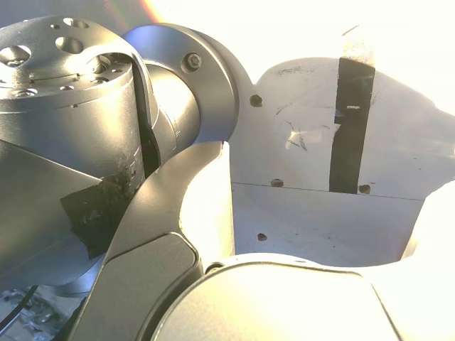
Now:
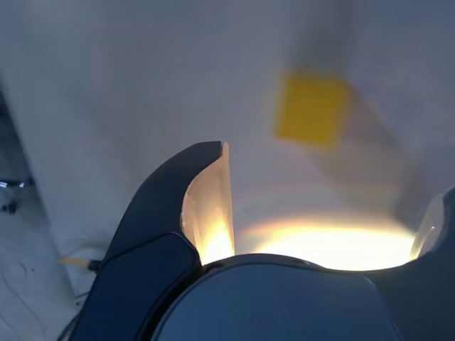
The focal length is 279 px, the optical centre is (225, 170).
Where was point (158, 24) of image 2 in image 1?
out of view
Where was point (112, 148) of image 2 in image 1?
out of view
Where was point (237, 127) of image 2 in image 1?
out of view
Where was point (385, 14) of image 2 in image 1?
out of view
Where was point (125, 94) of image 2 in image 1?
out of view
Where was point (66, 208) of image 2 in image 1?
out of view
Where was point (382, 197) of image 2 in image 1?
out of view
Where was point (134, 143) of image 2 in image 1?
out of view
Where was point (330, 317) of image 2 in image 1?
on the gripper
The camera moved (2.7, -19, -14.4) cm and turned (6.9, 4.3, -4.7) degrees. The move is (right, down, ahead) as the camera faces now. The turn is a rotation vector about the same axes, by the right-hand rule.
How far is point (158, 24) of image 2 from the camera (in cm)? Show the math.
Match in image 1: out of view, so can't triangulate
Estimated depth: about 21.5 cm
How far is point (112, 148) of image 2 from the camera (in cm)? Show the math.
Match in image 1: out of view, so can't triangulate
Estimated depth: about 28.0 cm
